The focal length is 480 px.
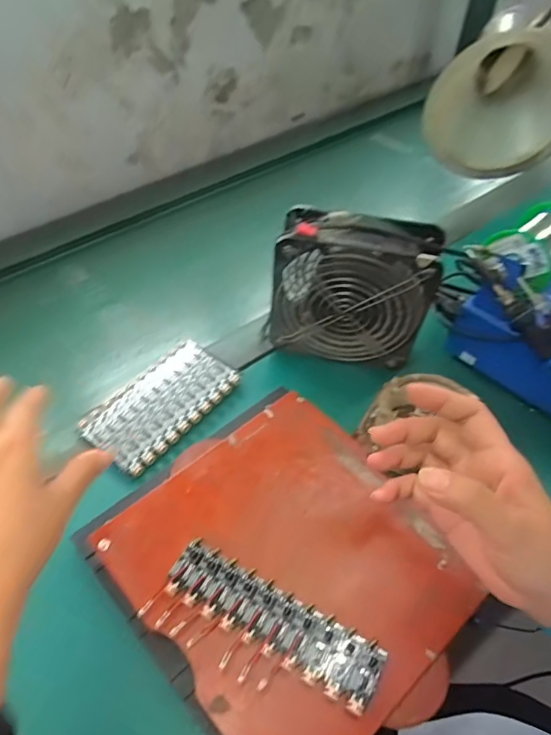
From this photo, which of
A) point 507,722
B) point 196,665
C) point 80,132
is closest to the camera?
point 196,665

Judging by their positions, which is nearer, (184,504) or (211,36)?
(184,504)

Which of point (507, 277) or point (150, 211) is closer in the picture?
point (507, 277)

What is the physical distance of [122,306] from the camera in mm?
642

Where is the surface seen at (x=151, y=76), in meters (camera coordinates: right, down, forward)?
(-0.190, -0.435, 0.742)

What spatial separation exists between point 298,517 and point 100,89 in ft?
2.166

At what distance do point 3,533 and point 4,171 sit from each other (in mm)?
614

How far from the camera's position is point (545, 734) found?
40.2 cm

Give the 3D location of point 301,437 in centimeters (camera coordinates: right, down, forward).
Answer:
(2.2, 6.4, 42.9)

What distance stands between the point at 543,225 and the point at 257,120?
0.620 m

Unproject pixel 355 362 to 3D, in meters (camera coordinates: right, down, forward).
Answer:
(0.086, -0.003, 0.540)

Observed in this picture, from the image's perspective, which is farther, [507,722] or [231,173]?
[231,173]

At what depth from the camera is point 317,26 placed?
3.110 ft

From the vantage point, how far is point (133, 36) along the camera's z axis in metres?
0.700

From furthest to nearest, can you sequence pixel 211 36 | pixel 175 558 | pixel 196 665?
1. pixel 211 36
2. pixel 175 558
3. pixel 196 665

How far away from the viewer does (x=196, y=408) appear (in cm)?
48.3

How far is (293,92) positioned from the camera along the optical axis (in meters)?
0.983

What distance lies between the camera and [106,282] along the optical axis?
2.116 feet

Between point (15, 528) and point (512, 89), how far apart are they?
0.844 metres

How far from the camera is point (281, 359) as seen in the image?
548 millimetres

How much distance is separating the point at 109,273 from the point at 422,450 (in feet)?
1.619

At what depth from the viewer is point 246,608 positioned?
32.6cm

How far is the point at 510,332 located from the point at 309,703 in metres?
0.368
